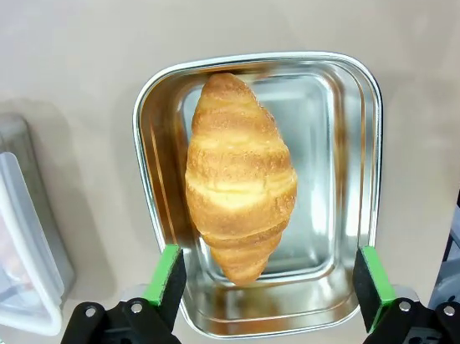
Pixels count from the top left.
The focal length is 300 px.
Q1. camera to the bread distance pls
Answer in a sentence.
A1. That's 16.0 centimetres.

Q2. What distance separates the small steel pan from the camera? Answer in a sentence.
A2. I'd estimate 15.5 centimetres.

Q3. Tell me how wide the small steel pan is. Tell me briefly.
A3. 13.0 centimetres or so.

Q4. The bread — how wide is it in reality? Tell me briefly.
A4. Looks like 6.5 centimetres.

